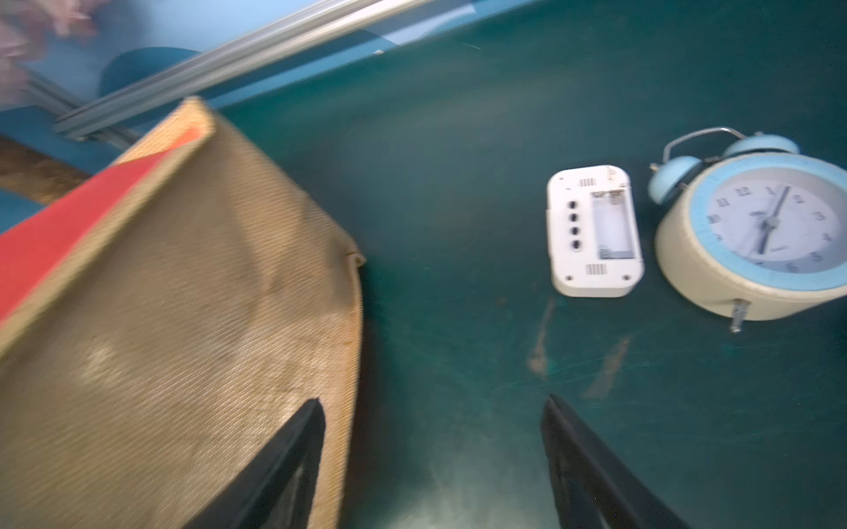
estimated 3D distance, the flat white plastic box at pixel (595, 230) to the round cream alarm clock at pixel (756, 238): 3.1 inches
the flat white plastic box measured length: 3.6 inches
